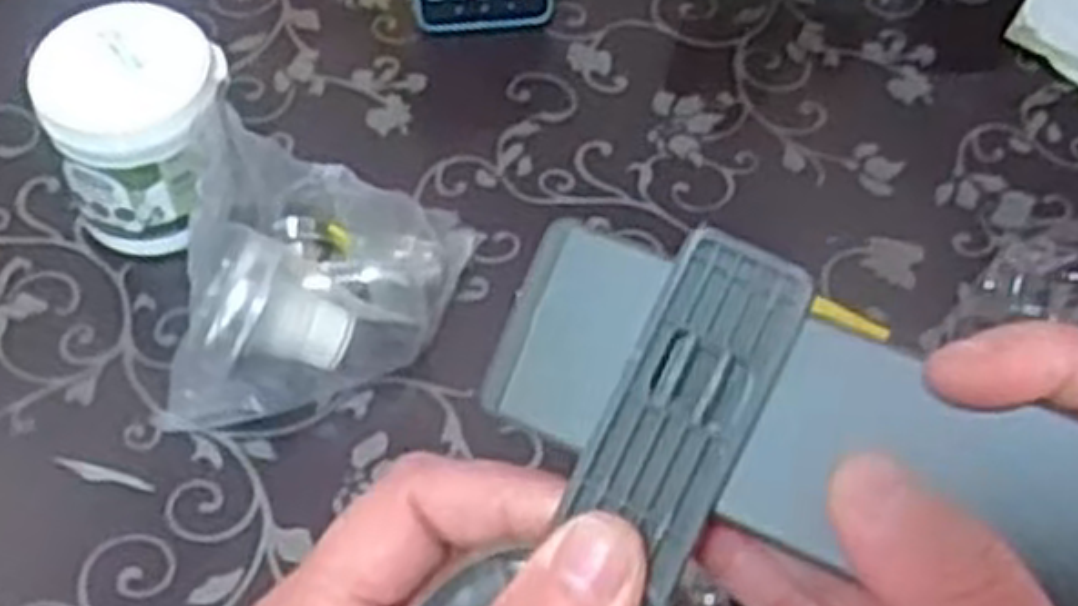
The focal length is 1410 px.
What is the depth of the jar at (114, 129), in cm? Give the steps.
Edge pixels: (128, 1), (128, 257)
Real span ≈ 12.7 cm
Apparent span = 257 - 1 = 256 px
Distance from the camera = focal length · real span / apparent span = 1410 · 12.7 / 256 = 69.9 cm
